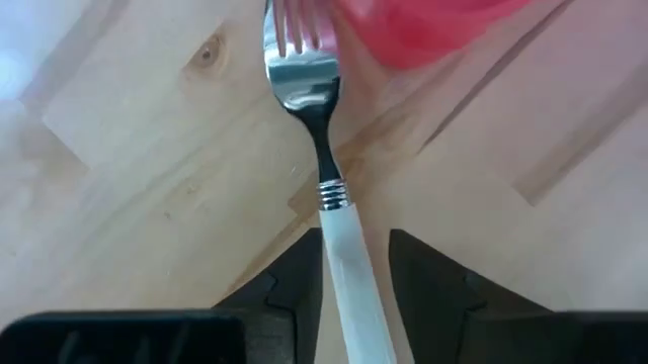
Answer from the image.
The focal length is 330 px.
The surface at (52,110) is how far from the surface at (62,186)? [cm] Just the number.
3.1
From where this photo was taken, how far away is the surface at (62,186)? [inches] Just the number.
5.2
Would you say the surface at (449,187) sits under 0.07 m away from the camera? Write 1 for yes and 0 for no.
0
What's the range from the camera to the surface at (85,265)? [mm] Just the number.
135
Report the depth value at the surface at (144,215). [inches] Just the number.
5.2
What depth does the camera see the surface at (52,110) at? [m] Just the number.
0.130
